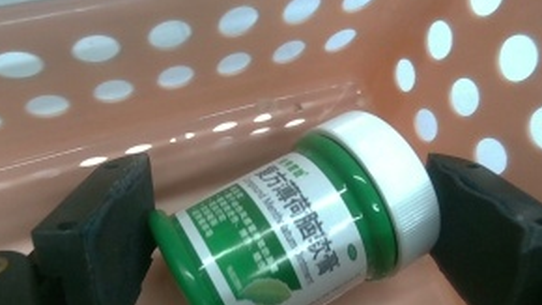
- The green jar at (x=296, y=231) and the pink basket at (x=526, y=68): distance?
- ~55 mm
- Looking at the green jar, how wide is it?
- ~30 mm
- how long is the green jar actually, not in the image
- ~51 mm
